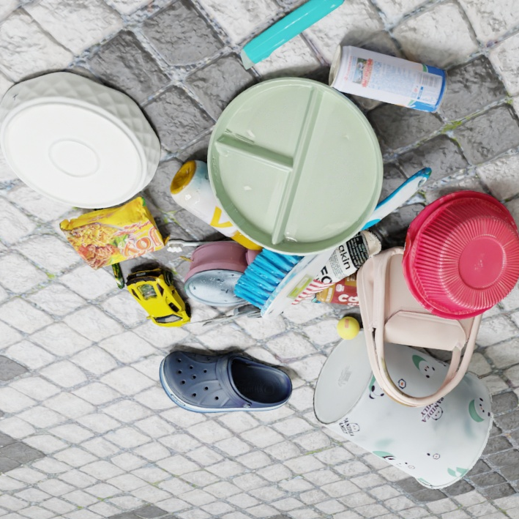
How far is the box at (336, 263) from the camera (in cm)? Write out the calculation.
Opposite edges: (293, 304), (374, 232)
Real size across the view ≈ 16.1 cm
Size in pixels = √((374 - 293)² + (304 - 232)²) = 108 px
Focal length ≈ 670 px
Distance from the camera = focal length × real size / size in pixels = 670 × 16.1 / 108 = 99.9 cm
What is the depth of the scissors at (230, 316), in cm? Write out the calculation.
Opposite edges: (189, 323), (261, 311)
Real size across the view ≈ 12.3 cm
Size in pixels = √((261 - 189)² + (323 - 311)²) = 73 px
Distance from the camera = focal length × real size / size in pixels = 670 × 12.3 / 73 = 112.9 cm
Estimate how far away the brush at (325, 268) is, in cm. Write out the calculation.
Opposite edges: (234, 286), (419, 189)
Real size across the view ≈ 28.8 cm
Size in pixels = √((419 - 234)² + (286 - 189)²) = 209 px
Distance from the camera = focal length × real size / size in pixels = 670 × 28.8 / 209 = 92.3 cm
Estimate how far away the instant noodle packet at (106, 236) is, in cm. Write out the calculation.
Opposite edges: (73, 247), (155, 221)
Real size across the view ≈ 12.6 cm
Size in pixels = √((155 - 73)² + (247 - 221)²) = 86 px
Distance from the camera = focal length × real size / size in pixels = 670 × 12.6 / 86 = 98.2 cm
